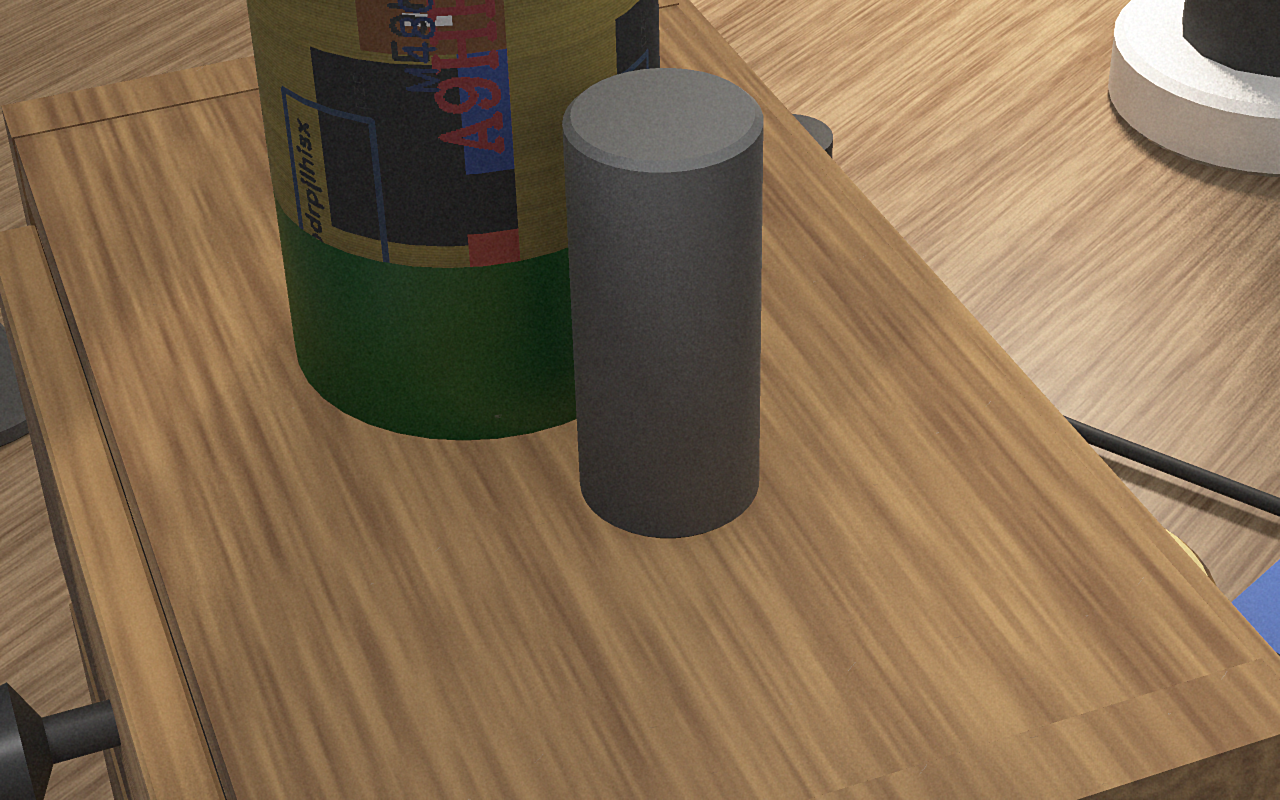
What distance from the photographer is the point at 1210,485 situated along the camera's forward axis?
2.656 ft

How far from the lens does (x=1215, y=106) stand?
97.4cm

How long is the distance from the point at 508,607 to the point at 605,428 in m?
0.036

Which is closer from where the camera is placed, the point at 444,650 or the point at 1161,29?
the point at 444,650

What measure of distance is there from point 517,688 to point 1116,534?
113mm

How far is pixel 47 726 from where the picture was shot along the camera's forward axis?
18.40 inches

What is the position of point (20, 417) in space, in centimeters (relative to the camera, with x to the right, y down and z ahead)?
(-23.2, 0.7, 85.3)

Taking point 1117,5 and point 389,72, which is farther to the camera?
point 1117,5

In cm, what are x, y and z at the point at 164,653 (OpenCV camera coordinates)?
(-8.8, 4.7, 42.1)

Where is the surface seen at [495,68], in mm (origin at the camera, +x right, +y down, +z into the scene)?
(-25, -57, 393)

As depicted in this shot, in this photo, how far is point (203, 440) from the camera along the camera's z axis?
0.442 m

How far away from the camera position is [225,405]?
0.451 meters

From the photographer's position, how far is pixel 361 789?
36.8 centimetres

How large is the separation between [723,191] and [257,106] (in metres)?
0.206

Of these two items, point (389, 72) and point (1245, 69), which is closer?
point (389, 72)

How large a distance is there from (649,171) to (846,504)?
0.284ft

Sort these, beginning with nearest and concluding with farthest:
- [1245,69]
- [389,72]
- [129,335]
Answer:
[389,72]
[129,335]
[1245,69]

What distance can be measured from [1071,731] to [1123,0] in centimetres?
80.5

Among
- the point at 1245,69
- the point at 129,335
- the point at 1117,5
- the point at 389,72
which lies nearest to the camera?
the point at 389,72

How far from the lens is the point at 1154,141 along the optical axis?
3.296 feet

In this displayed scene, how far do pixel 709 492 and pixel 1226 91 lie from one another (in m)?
0.633

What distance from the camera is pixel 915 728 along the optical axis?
14.80 inches

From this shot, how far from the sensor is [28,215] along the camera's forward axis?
21.61 inches
